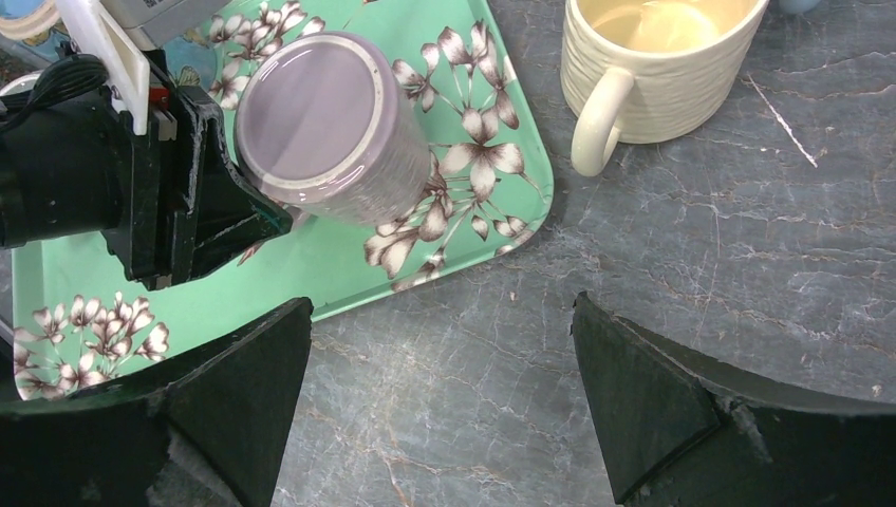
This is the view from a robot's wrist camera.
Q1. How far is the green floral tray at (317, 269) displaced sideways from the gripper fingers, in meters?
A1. 0.090 m left

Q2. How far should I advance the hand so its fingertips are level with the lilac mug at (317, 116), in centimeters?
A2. Around 13.3 cm

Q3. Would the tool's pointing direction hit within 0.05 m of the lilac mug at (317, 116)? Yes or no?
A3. No

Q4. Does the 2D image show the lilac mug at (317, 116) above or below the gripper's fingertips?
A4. Above

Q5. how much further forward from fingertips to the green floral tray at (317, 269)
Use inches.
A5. Around 4.5 in

